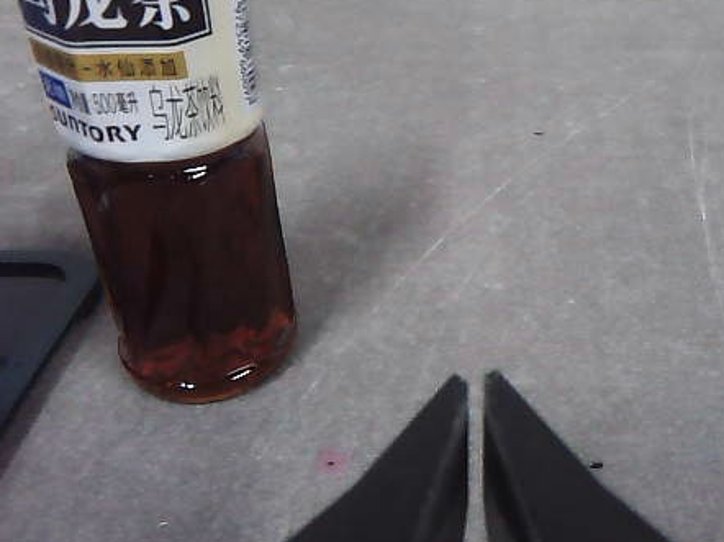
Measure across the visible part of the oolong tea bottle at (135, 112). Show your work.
True size ≈ 5.8 cm
Edge pixels: (61, 135), (255, 77)
Apparent size = √((255 - 61)² + (135 - 77)²) = 202 px
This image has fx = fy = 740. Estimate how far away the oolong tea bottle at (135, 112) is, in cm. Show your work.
Distance = focal length × true size / apparent size = 740 × 5.8 / 202 = 21.2 cm
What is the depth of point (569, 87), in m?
0.502
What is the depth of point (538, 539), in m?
0.075
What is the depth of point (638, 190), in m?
0.395
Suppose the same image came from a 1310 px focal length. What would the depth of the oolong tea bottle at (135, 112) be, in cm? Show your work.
Distance = focal length × true size / apparent size = 1310 × 5.8 / 202 = 37.6 cm
